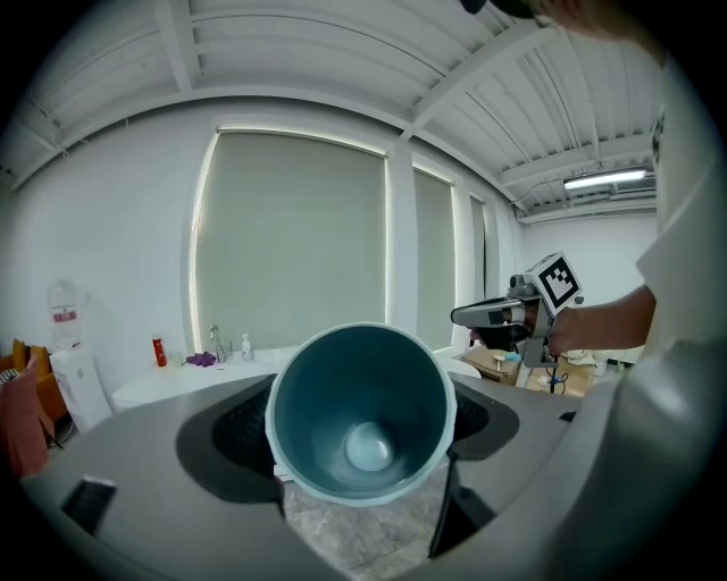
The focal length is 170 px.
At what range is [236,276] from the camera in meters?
1.06

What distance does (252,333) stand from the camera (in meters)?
1.12

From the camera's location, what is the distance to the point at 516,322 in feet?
0.73

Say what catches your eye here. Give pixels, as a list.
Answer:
- teal-blue cup (360, 411)

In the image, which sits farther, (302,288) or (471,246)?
(471,246)

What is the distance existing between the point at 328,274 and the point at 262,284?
19.79 inches

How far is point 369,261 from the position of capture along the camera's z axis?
1.49 metres

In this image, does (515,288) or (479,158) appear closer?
(515,288)

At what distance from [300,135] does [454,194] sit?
1.92 m

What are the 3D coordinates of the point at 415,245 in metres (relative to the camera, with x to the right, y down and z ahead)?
(0.480, -0.409, 1.486)

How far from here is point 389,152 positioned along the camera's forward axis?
145.2 cm

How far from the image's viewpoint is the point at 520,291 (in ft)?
0.79

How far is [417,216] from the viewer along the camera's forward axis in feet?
5.54

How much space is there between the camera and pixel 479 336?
10.81 inches

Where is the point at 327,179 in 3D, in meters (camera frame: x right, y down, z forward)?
(-0.292, -0.946, 1.296)

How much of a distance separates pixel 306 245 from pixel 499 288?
8.713ft

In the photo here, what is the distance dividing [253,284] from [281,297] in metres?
0.22

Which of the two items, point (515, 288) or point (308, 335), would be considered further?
point (308, 335)
